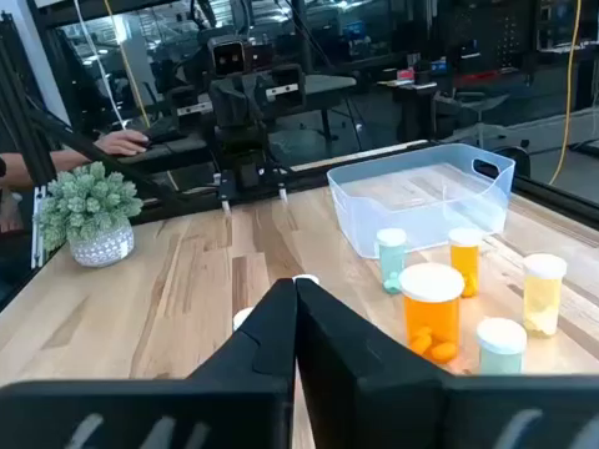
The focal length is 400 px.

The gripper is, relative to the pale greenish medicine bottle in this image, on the left.
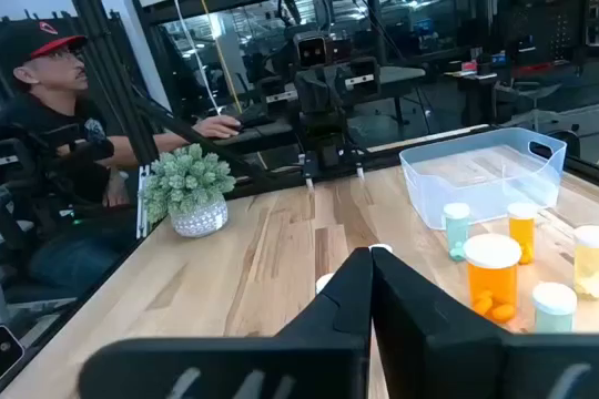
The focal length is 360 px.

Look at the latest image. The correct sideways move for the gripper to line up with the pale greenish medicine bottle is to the right.
